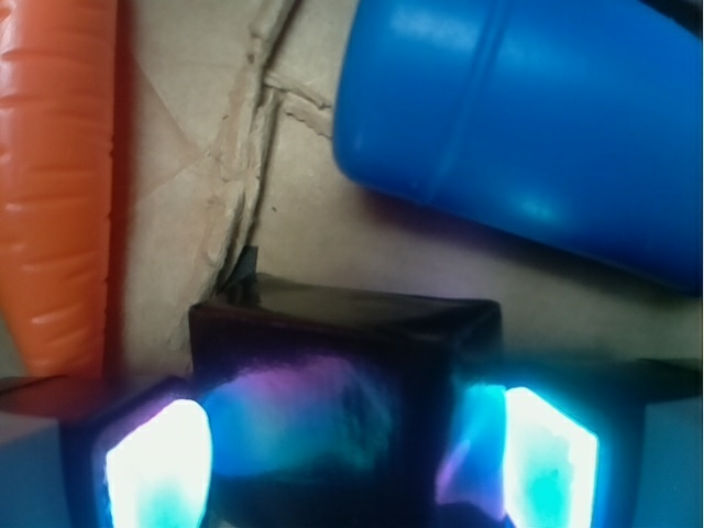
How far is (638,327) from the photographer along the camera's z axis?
69 millimetres

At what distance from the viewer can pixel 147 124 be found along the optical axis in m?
0.070

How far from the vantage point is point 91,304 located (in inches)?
2.67

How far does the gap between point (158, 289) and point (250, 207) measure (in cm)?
2.7

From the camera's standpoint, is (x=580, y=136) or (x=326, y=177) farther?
(x=326, y=177)

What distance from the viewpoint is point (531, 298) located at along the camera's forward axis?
0.070m

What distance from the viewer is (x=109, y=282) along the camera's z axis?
0.250 feet

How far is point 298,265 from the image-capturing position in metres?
0.074

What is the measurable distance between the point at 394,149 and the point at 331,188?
25 millimetres

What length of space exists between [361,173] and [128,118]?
0.052 metres

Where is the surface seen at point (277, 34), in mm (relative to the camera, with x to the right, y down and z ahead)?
(-11, -44, 66)

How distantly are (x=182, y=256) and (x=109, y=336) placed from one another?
26mm

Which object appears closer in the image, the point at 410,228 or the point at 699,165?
the point at 699,165

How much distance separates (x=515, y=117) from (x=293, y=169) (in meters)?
0.041

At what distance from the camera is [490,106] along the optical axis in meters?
0.041

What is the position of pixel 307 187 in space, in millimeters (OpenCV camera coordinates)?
(-5, -16, 71)

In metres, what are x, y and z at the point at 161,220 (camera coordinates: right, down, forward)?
(-0.035, -0.010, 0.073)

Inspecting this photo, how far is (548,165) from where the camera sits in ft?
0.141

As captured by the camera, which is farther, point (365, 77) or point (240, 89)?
point (240, 89)

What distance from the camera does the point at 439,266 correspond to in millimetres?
71

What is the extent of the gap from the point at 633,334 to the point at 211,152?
9.2cm
